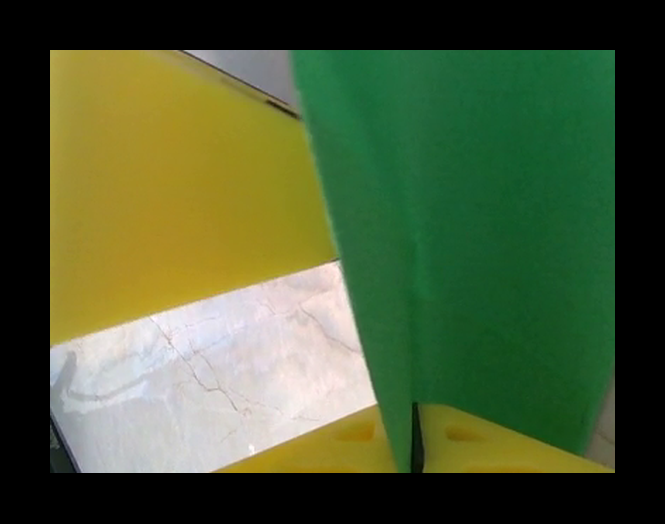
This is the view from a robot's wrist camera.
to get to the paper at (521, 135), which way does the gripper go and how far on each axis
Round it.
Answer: 2 cm to the right, 5 cm up, 1 cm forward
